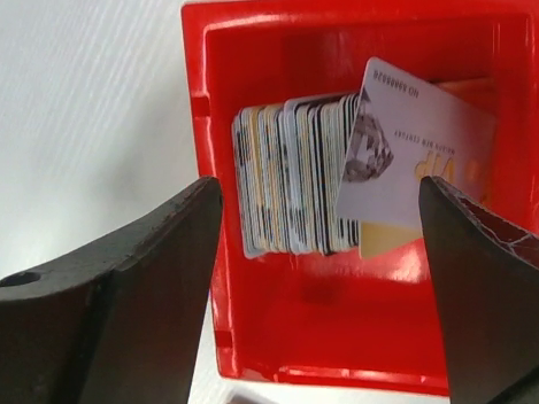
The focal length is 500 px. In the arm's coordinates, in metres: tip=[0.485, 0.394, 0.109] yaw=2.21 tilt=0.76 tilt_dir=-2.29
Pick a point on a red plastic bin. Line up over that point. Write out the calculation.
Red plastic bin: pixel (324, 318)
Spot straight below the gripper: (332, 168)
Offset right in the picture ≈ -0.013 m
Offset up in the picture ≈ -0.090 m
Picture right, in the arm's axes = (cos(yaw), sin(yaw)) = (cos(2.21), sin(2.21)) = (-0.597, 0.803)
Picture up, in the arm's axes = (-sin(yaw), cos(yaw)) = (-0.803, -0.597)
Move = offset right · picture right + offset up · picture up = -0.013 · (-0.597, 0.803) + (-0.090) · (-0.803, -0.597) = (0.080, 0.043) m
Goal = tip + move = (0.485, 0.394) + (0.080, 0.043) = (0.565, 0.437) m
Length of the move = √(0.080² + 0.043²) = 0.091 m
Lined up before moving (within 0.02 m)? 0.091 ≥ 0.02, so no
